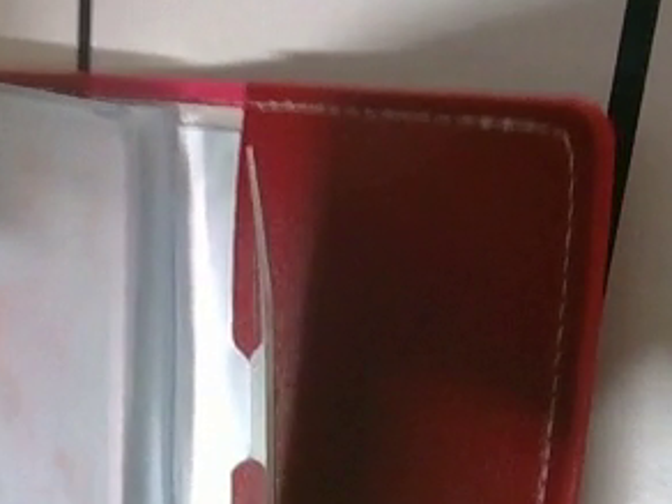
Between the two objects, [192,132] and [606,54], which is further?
[192,132]

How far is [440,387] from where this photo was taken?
5.03 inches

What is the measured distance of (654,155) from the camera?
0.115 metres

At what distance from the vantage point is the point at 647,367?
120mm

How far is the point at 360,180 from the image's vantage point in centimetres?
12.9

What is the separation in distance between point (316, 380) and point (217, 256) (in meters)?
0.027

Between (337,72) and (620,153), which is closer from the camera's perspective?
(620,153)

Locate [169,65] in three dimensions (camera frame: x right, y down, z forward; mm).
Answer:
(-29, -32, 156)

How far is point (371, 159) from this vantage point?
0.418 ft

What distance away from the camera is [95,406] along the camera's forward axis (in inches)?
6.67

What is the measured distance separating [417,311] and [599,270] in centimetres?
2.5

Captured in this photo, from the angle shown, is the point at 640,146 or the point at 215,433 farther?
the point at 215,433

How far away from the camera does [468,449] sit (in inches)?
4.99

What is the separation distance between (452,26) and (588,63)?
0.064 ft

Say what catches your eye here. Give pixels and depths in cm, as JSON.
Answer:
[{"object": "red wallet", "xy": [438, 341], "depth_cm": 12.7}]

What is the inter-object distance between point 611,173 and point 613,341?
0.023 meters

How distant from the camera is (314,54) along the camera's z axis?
5.50 inches

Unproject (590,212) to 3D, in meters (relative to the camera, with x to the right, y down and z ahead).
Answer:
(0.031, -0.005, 0.113)
